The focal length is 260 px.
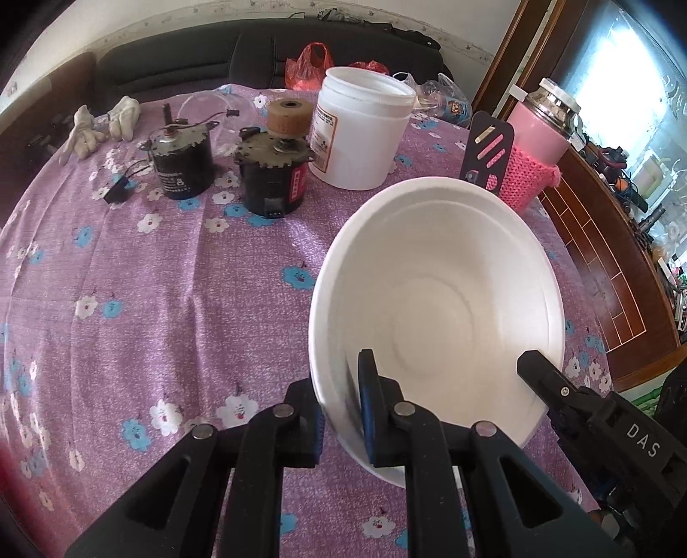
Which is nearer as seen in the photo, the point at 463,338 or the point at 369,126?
the point at 463,338

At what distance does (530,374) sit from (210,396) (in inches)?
7.59

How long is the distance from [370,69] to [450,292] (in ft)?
3.14

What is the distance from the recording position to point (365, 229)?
0.11 meters

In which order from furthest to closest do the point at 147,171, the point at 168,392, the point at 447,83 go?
the point at 447,83
the point at 147,171
the point at 168,392

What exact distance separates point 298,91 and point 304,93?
13 mm

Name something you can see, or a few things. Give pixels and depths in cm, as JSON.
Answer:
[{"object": "round white foam bowl", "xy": [434, 301], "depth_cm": 15.8}, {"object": "purple floral tablecloth", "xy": [150, 301], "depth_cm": 15.3}]

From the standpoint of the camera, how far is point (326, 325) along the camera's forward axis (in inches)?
3.72

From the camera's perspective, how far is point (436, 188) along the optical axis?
0.12m

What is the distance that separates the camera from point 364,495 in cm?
12.6

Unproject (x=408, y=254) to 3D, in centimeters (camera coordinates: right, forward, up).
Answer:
(3.6, 14.2, 1.9)

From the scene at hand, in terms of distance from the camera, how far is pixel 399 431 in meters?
0.07

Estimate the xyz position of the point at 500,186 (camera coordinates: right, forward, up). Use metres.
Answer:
(0.151, 0.206, 0.099)

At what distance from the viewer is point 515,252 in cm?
14.2

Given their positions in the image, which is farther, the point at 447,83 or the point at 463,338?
the point at 447,83

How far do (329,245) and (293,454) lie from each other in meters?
0.16

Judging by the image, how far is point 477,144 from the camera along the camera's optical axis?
175 mm

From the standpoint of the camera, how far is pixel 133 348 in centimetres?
13.5
